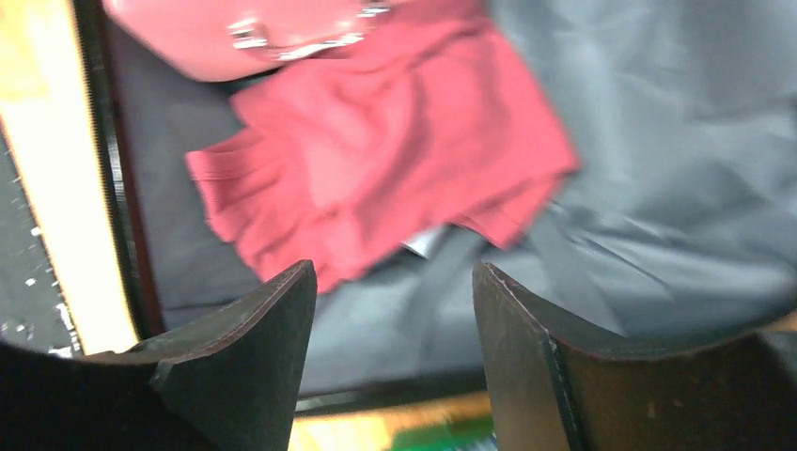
[request] Is it true that the part of the pink bag @ 225,39 is anywhere but the right half of the image?
[reply] Yes.
[request] Between the pink bag @ 225,39 and the image centre, which has the larger pixel x-coordinate, the object or the centre?
[reply] The centre.
